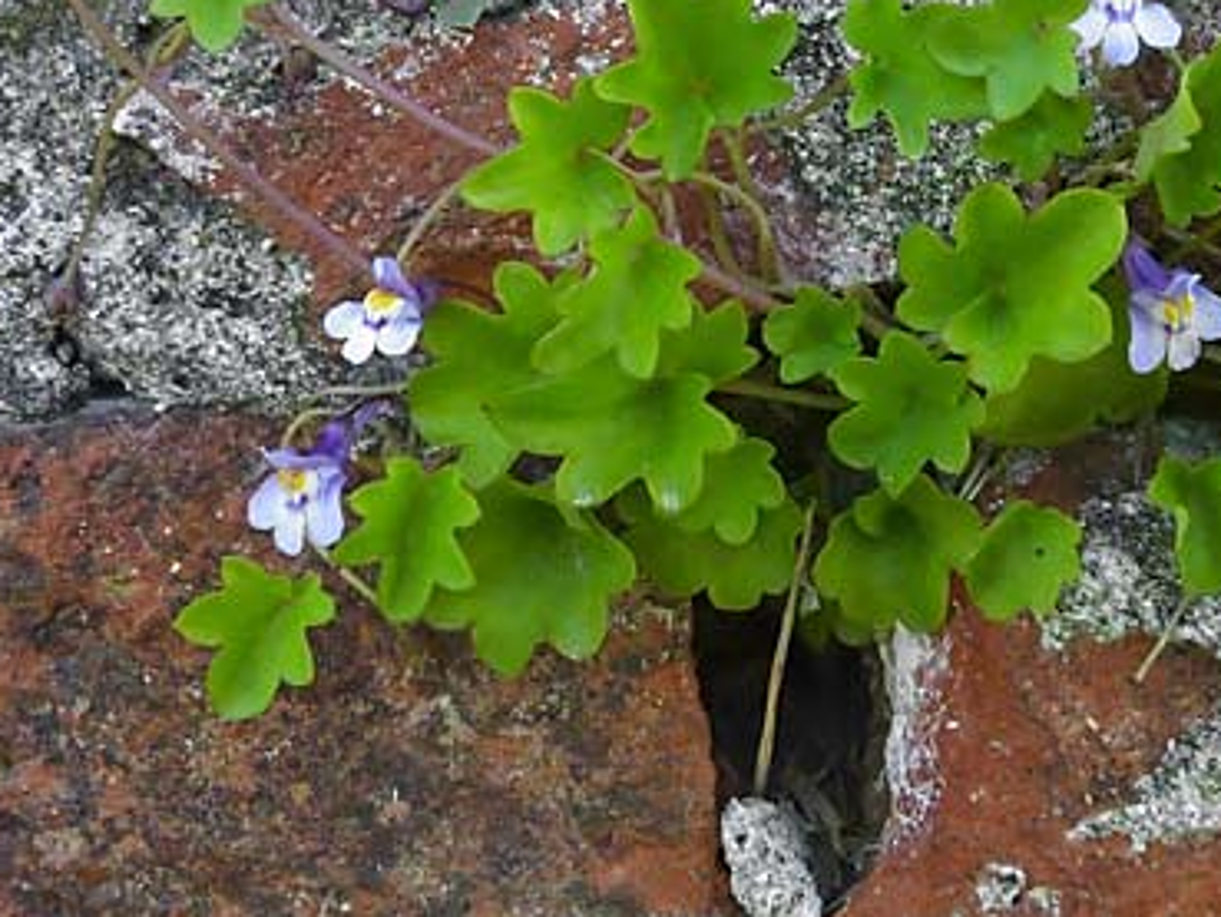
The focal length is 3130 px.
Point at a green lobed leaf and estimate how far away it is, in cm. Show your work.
Pixel: (636, 415)
Edge pixels: (537, 451), (752, 362)
Size in the image = √((752 - 537)² + (451 - 362)²) = 233 px
Actual size ≈ 2.4 cm
Distance = focal length × actual size / size in the image = 3130 × 2.4 / 233 = 32.2 cm
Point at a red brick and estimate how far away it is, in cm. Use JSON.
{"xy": [289, 799], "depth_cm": 34.6}
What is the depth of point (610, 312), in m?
0.32
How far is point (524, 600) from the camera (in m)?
0.34
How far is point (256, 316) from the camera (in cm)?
35.8
